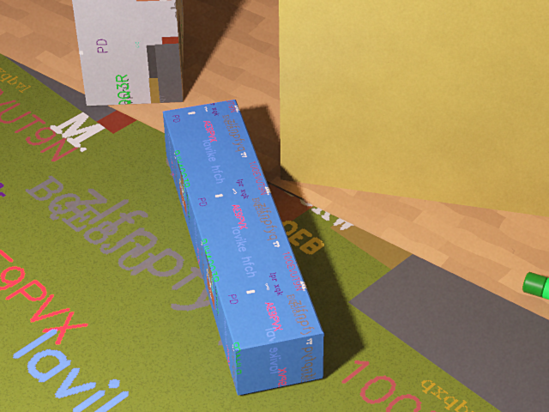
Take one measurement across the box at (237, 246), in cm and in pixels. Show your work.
Physical span ≈ 5.1 cm
Endpoints: (197, 258), (285, 232)
Span in the image = √((285 - 197)² + (258 - 232)²) = 92 px
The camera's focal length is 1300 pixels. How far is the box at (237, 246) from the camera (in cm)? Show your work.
Depth = focal length × physical span / span in the image = 1300 × 5.1 / 92 = 72.1 cm
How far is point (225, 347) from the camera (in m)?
0.656
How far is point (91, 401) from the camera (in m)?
0.642
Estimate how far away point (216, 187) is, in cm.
70.3
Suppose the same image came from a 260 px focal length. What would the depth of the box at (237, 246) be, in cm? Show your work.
Depth = focal length × physical span / span in the image = 260 × 5.1 / 92 = 14.4 cm
